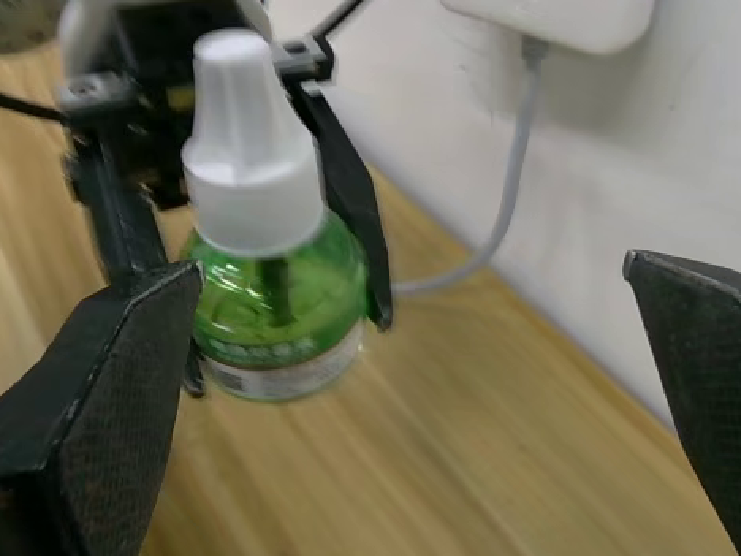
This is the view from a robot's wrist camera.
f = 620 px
<question>Considering only width, is the white cap at (249, 157) too wide to pass between fingers opened to 4 cm?
1. No
2. Yes</question>
<answer>1</answer>
<question>Please state how far the white cap at (249, 157) has to travel left/right, up/down and forward/back, in directions relative to the camera, to get to the bottle at (281, 311).
1. right: 0.4 cm; up: 3.2 cm; forward: 1.7 cm
2. right: 0.4 cm; down: 3.2 cm; forward: 1.7 cm</question>
<answer>2</answer>
